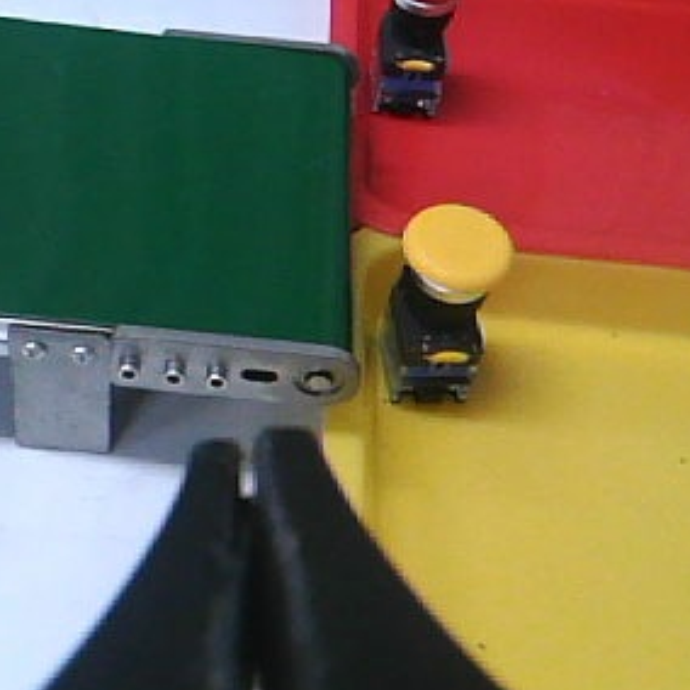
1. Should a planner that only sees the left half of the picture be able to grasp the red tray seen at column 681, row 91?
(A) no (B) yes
(A) no
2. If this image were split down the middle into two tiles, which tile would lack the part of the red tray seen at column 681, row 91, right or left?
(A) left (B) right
(A) left
